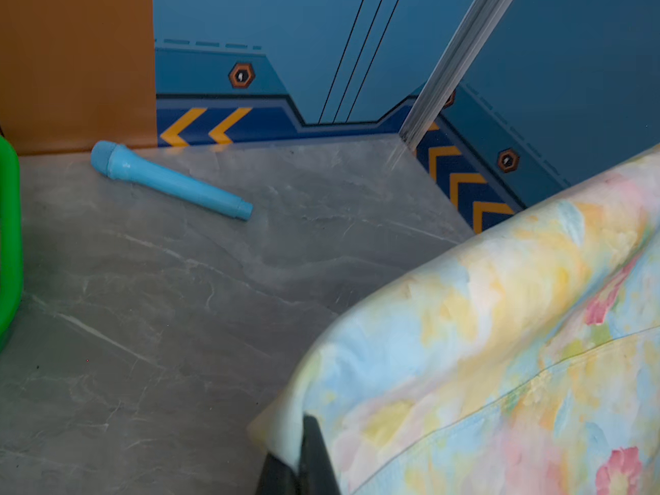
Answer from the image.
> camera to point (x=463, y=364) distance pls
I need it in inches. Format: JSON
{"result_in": 5.6}
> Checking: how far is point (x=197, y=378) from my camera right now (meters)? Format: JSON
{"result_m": 0.376}
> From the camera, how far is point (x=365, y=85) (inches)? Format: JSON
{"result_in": 27.6}
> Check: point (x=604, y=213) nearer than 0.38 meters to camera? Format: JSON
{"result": true}
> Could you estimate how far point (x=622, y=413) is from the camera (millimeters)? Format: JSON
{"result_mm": 272}
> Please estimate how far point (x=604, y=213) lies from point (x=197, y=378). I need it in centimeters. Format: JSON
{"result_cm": 37.8}
